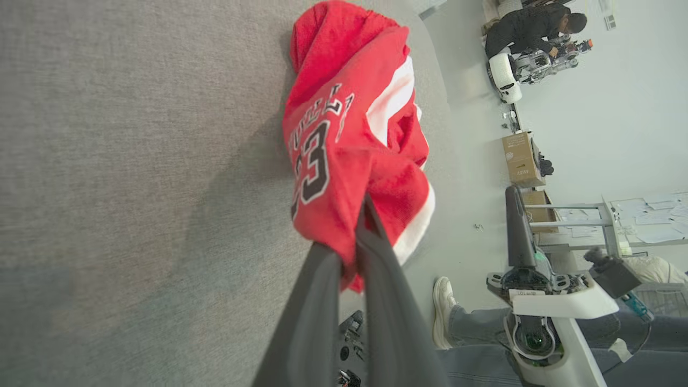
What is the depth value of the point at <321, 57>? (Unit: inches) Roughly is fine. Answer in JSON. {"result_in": 8}
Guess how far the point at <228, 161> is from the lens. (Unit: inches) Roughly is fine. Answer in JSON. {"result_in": 7}
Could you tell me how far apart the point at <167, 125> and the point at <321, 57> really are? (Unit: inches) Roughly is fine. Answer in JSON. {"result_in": 5}
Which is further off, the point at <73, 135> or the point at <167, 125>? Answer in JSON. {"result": "point at <167, 125>"}
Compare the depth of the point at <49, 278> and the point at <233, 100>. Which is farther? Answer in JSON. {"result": "point at <233, 100>"}
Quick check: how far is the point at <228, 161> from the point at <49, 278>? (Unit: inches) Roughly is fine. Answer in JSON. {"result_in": 4}
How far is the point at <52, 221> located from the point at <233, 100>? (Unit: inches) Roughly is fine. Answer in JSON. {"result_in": 5}
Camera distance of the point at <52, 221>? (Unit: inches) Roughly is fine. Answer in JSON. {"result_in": 4}
